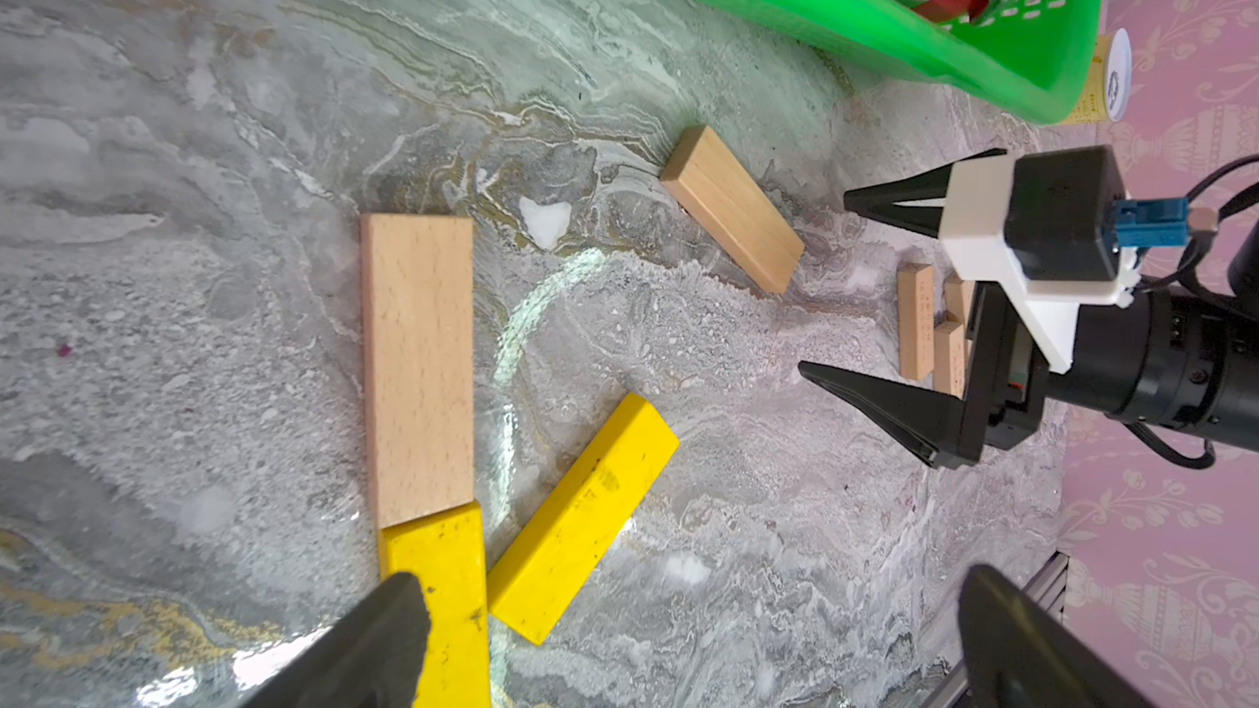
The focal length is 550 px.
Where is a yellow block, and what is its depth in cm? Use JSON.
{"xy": [565, 537], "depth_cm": 21.2}
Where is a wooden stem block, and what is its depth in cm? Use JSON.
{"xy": [915, 278], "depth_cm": 38.0}
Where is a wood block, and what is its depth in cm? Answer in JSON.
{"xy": [708, 179], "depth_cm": 24.3}
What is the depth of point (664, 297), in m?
0.251
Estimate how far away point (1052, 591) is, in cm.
73.1
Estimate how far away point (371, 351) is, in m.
0.162
